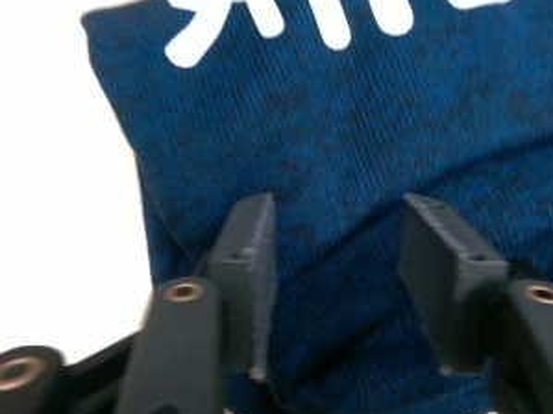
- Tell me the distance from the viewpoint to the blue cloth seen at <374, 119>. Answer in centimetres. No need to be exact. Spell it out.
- twelve centimetres
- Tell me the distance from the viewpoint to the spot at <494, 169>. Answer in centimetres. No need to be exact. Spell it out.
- twelve centimetres
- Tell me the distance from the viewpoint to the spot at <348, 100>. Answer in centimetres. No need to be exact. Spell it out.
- thirteen centimetres
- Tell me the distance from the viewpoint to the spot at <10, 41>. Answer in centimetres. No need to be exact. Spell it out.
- eighteen centimetres
